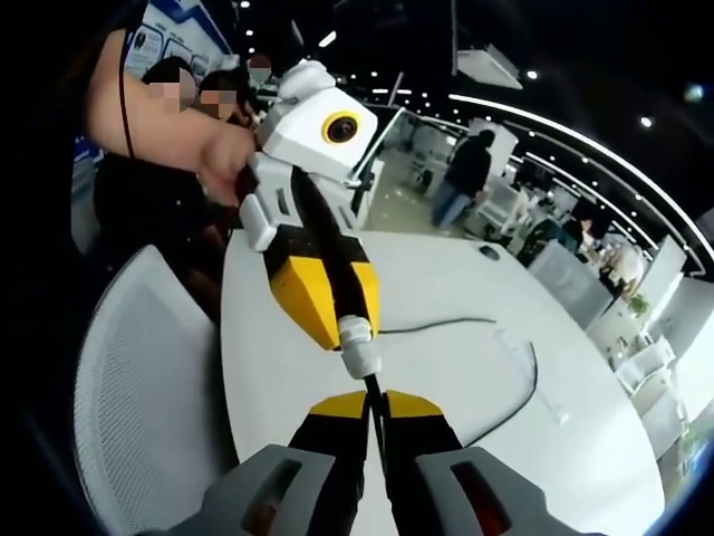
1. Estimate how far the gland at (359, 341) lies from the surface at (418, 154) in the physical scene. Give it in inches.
203.8 in
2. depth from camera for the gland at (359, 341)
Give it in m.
0.119 m
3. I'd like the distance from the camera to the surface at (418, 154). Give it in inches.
174.7 in
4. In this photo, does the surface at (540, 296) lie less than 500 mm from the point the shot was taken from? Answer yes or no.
No
